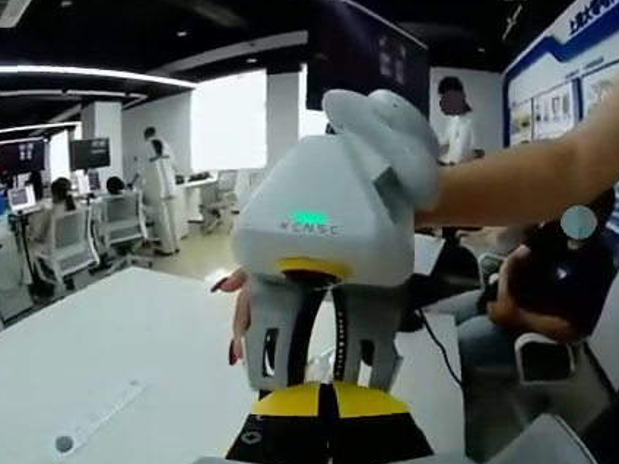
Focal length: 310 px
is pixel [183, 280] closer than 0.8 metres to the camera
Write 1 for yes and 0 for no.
0
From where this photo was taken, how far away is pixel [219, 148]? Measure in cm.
About 523.7 centimetres
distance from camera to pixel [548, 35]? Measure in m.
About 1.812 metres
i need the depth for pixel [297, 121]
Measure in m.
About 4.788 metres
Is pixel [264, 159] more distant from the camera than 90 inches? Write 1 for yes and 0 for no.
1
